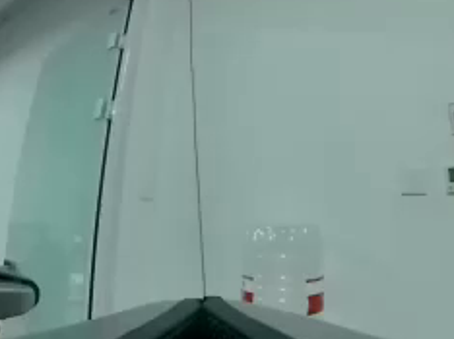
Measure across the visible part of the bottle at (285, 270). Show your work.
True size ~ 21.6 cm
Endpoints: (245, 270), (323, 270)
Size in the image = 323 - 245 = 78 px
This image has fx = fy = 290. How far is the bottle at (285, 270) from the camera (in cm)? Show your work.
Depth = focal length * true size / size in the image = 290 * 21.6 / 78 = 80.3 cm
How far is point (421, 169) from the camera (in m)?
0.843
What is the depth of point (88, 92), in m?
1.268
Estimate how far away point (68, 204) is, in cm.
116.4
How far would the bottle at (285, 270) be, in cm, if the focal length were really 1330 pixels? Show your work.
Depth = focal length * true size / size in the image = 1330 * 21.6 / 78 = 368.3 cm
